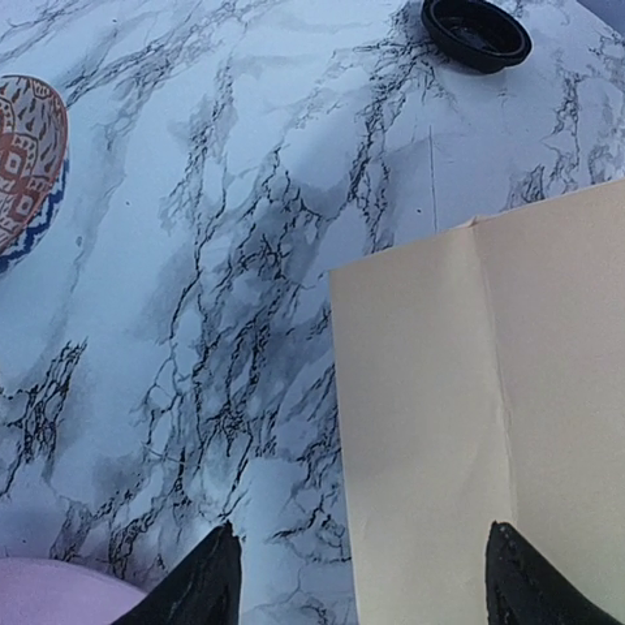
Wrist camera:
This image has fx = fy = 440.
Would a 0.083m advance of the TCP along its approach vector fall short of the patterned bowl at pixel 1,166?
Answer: yes
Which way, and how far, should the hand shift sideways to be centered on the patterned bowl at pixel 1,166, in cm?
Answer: Around 20.6cm left.
